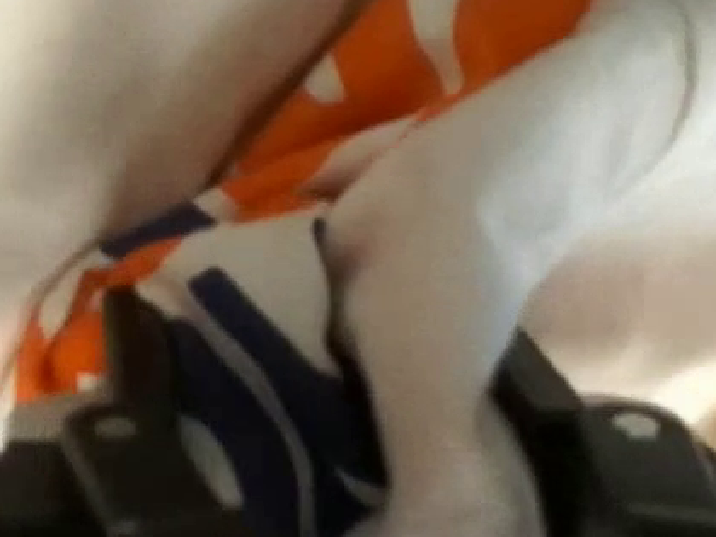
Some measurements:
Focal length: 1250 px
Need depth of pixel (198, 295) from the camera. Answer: 5.7 in.
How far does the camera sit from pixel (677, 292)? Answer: 7.1 in.
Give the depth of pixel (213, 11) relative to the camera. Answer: 5.8 in.
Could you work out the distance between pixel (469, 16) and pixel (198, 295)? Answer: 1.9 in.
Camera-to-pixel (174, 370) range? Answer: 5.6 in.
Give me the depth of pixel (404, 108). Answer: 6.3 in.
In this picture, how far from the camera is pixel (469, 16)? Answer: 6.3 in.
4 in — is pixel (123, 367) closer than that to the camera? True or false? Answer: False.
